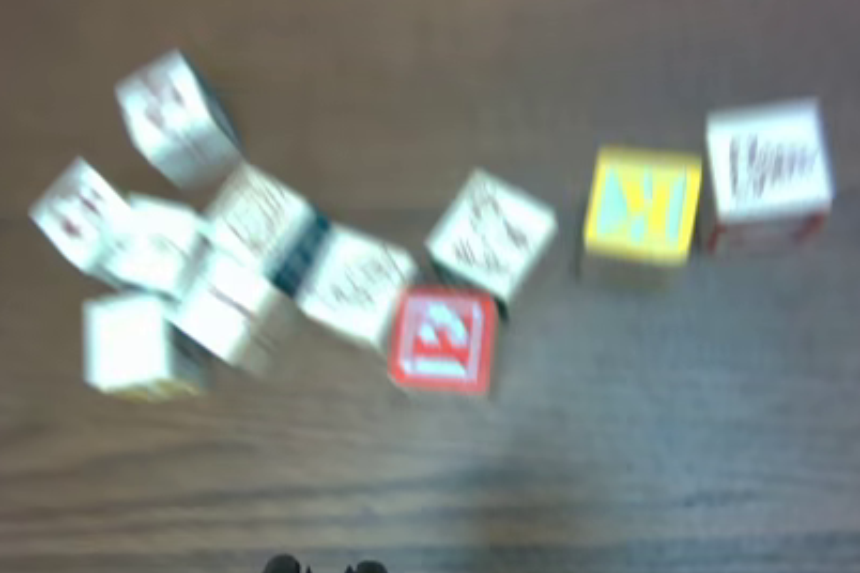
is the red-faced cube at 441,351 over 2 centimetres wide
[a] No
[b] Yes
b
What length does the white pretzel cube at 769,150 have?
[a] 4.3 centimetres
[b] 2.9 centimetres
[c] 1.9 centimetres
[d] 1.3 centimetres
a
